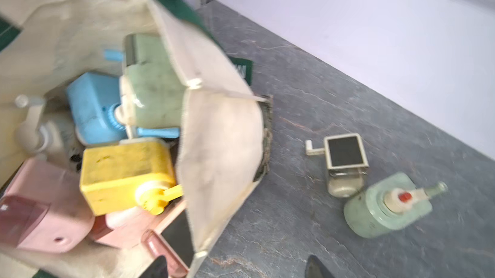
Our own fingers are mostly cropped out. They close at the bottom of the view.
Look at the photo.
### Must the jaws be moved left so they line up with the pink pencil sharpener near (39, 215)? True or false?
True.

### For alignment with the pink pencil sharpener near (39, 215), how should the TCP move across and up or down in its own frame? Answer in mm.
left: 186, then down: 46

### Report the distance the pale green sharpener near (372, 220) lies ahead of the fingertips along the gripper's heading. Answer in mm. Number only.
128

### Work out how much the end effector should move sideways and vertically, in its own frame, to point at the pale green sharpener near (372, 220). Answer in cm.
right: 16.9, then down: 9.2

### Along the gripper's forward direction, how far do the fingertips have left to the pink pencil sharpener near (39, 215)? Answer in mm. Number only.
83

